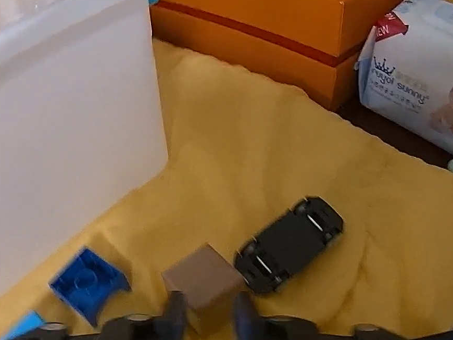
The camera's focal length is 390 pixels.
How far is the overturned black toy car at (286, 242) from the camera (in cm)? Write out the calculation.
Real span ~ 2.9 cm
Edge pixels: (271, 223), (306, 267)
Span in pixels = sqrt((306 - 271)**2 + (267 - 223)**2) = 56 px
Depth = focal length * real span / span in pixels = 390 * 2.9 / 56 = 20.2 cm
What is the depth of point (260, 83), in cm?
29.1
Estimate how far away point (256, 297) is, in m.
0.189
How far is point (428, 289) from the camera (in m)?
0.180
